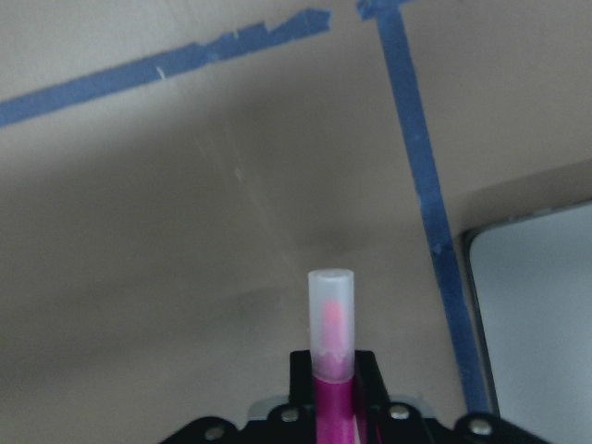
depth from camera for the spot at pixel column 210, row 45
Roughly 16.8 cm.
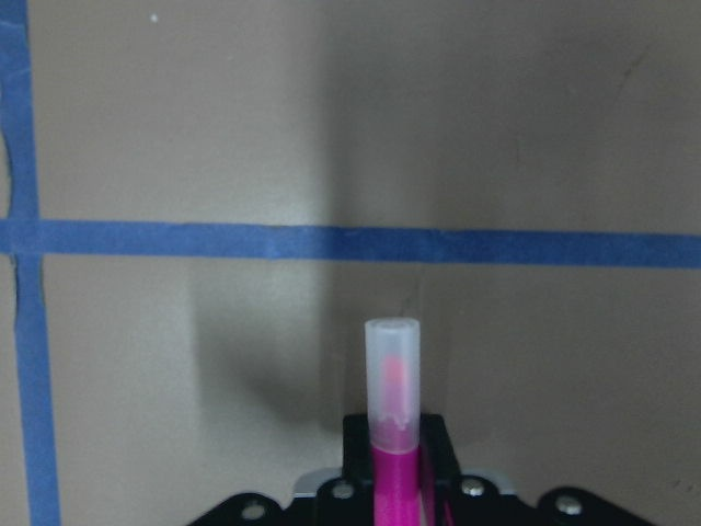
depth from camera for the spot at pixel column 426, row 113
Roughly 14.2 cm.
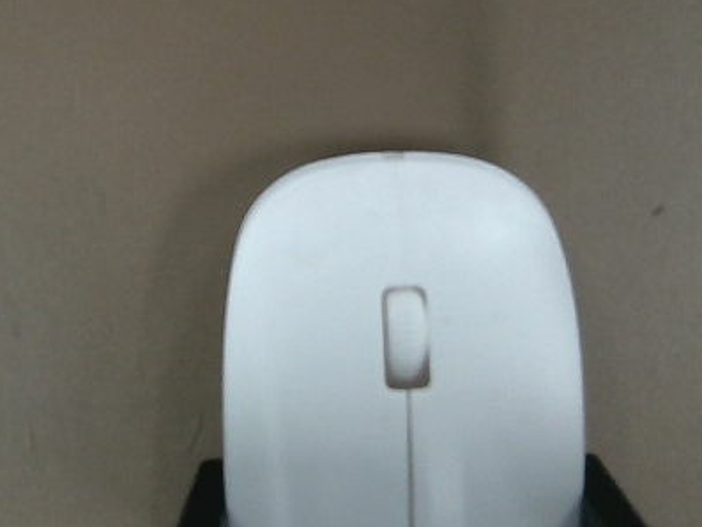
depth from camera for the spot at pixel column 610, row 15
Roughly 14.0 cm.
